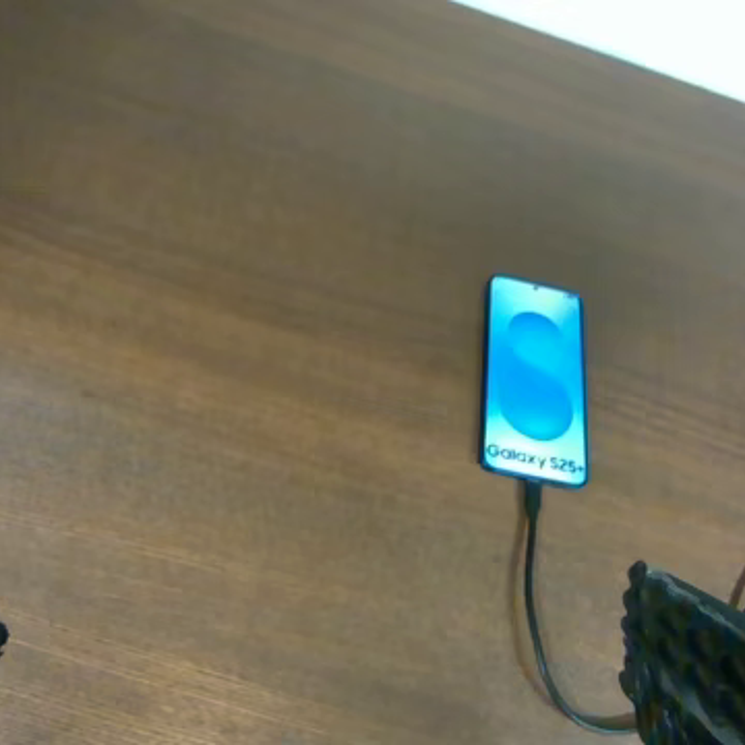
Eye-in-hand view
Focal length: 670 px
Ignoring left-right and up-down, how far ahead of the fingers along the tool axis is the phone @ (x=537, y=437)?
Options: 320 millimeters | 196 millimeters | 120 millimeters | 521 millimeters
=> 320 millimeters
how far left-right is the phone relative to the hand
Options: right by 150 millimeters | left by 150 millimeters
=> right by 150 millimeters
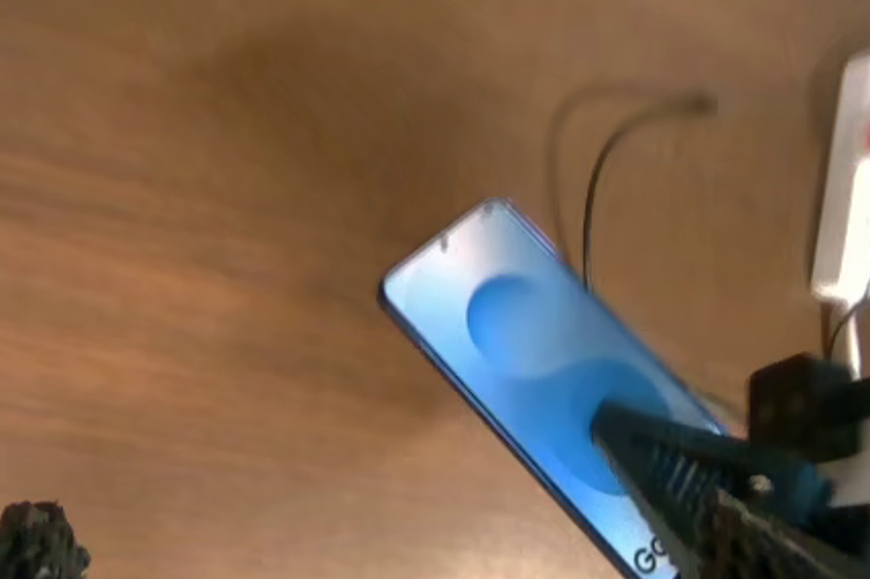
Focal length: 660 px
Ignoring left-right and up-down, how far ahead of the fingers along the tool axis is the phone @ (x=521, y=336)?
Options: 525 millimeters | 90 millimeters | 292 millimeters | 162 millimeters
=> 162 millimeters
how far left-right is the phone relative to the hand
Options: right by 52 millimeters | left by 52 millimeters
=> right by 52 millimeters
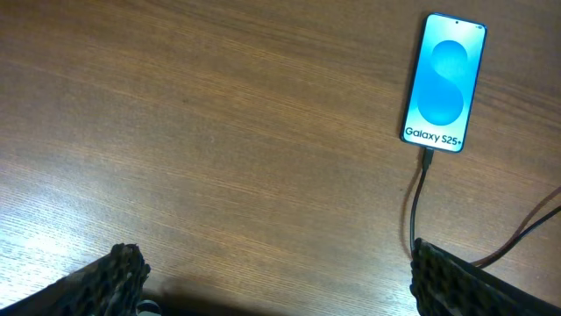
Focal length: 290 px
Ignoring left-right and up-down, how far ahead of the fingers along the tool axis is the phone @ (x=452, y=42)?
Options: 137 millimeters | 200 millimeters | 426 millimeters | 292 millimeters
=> 292 millimeters
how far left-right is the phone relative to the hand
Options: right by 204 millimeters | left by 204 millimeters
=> right by 204 millimeters
